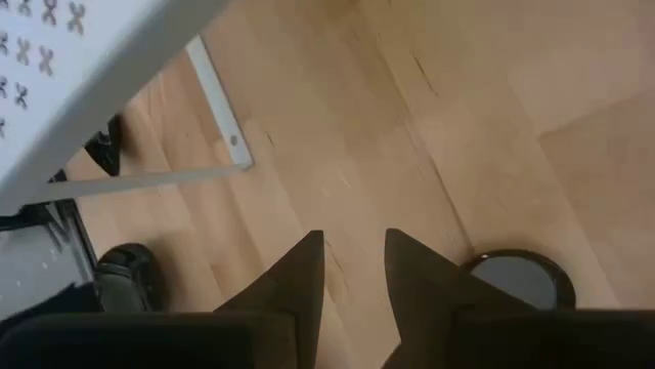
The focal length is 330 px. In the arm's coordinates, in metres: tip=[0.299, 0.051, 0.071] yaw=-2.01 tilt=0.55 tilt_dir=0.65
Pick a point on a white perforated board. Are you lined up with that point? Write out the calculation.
White perforated board: pixel (85, 47)
Spot straight below the gripper: (417, 205)
Offset right in the picture ≈ -0.040 m
Offset up in the picture ≈ 0.053 m
Picture right, in the arm's axes = (cos(yaw), sin(yaw)) = (cos(-2.01), sin(-2.01)) = (-0.425, -0.905)
Picture up, in the arm's axes = (-sin(yaw), cos(yaw)) = (0.905, -0.425)
Move = offset right × picture right + offset up × picture up = -0.040 × (-0.425, -0.905) + 0.053 × (0.905, -0.425) = (0.065, 0.014) m
Goal = tip + move = (0.299, 0.051) + (0.065, 0.014) = (0.364, 0.065) m
Length of the move = √(0.065² + 0.014²) = 0.066 m
Lined up (within 0.02 m)? 0.066 ≥ 0.02, so no
